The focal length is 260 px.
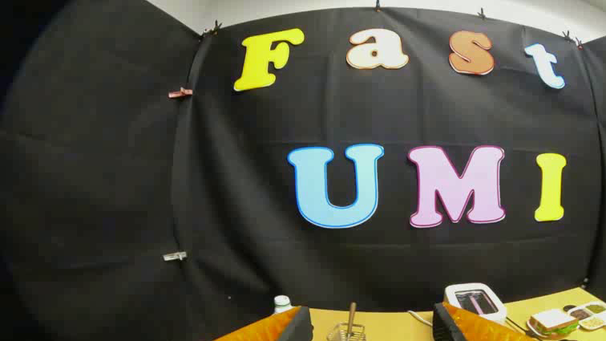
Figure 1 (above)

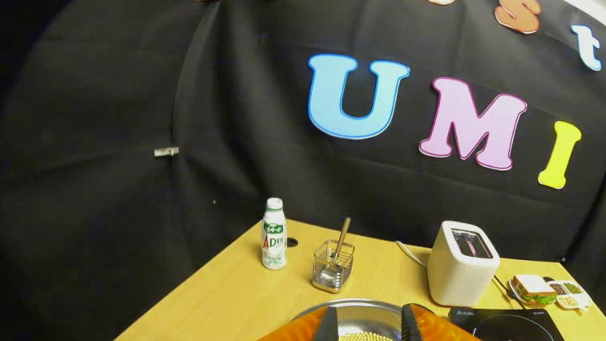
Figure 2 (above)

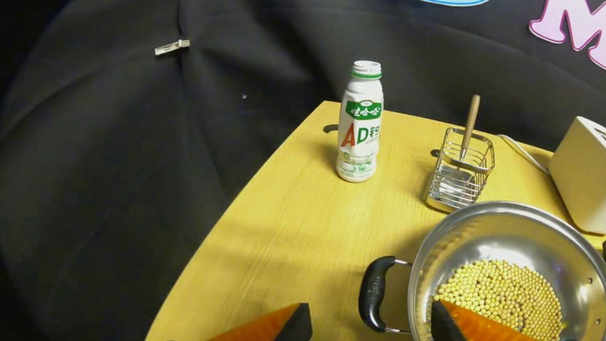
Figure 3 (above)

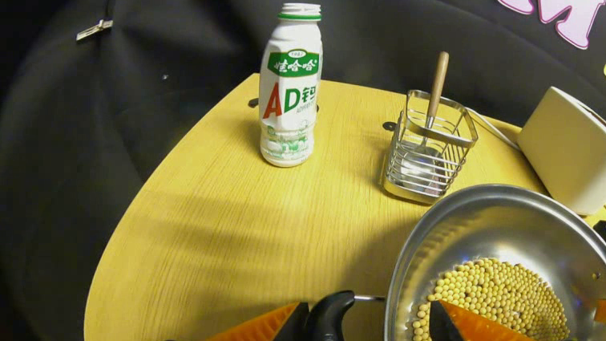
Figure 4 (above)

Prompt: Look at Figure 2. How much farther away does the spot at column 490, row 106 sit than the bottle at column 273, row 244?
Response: Around 11.8 cm, I think.

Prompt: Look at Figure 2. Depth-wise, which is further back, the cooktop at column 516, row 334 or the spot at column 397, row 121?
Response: The more distant is the spot at column 397, row 121.

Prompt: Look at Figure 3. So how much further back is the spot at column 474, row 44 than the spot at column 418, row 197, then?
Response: 11.8 cm.

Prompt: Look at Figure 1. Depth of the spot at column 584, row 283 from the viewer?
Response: I'd say 56.4 cm.

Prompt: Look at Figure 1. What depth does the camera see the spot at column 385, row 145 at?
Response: Estimated at 88.6 cm.

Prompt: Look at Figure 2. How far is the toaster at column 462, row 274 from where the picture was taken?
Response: 43.5 cm.

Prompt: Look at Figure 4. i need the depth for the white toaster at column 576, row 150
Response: It's 22.6 cm away.

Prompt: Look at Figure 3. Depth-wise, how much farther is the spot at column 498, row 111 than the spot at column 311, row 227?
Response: 24.2 cm, approximately.

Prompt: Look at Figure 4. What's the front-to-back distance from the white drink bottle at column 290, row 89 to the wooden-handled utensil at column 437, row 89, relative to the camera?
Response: It's 3.4 cm deeper.

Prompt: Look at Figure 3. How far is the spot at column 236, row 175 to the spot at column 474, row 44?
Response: Around 77.7 cm.

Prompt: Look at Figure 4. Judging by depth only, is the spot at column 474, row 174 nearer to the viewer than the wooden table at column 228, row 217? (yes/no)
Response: no

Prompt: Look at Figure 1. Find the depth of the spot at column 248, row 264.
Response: Looks like 98.6 cm.

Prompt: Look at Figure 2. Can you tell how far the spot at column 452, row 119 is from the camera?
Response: That's 76.5 cm.

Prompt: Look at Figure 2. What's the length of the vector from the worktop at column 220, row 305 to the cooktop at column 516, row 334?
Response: 61.2 cm or so.

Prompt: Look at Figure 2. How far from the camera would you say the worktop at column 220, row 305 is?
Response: About 45.9 cm from the camera.

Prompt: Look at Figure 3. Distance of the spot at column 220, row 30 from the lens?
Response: I'd estimate 62.6 cm.

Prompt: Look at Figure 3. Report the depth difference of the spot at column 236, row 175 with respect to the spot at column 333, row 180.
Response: It's 38.3 cm farther away.

